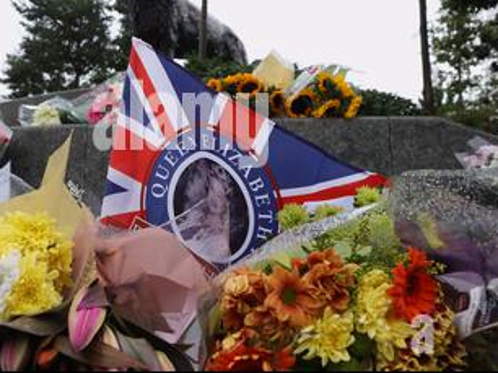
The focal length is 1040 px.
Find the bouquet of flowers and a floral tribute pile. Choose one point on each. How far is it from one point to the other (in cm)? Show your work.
Bouquet of flowers: pixel (337, 308), depth: about 140.9 cm
Floral tribute pile: pixel (293, 101), depth: about 290.2 cm
Gap in the image plane: about 35.6 cm
Depth gap = 290.2 - 140.9 = 149.3 cm
Straight-line distance = sqrt(gap in the image plane^2 + depth gap^2) = sqrt(35.6^2 + 149.3^2) = 153.5 cm
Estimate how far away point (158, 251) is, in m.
1.437
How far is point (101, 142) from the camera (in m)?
2.772
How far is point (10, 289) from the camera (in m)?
1.423
